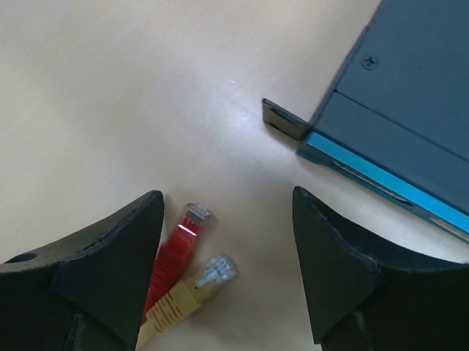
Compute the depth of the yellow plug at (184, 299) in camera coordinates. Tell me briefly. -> Somewhere near 14.5 centimeters.
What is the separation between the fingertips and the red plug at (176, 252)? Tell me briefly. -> Close to 3.5 centimeters.
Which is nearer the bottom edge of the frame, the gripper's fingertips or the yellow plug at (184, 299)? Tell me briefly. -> The yellow plug at (184, 299) is closer to the bottom edge than the gripper's fingertips.
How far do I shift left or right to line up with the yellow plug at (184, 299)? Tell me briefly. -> Close to 1.9 centimeters to the left.
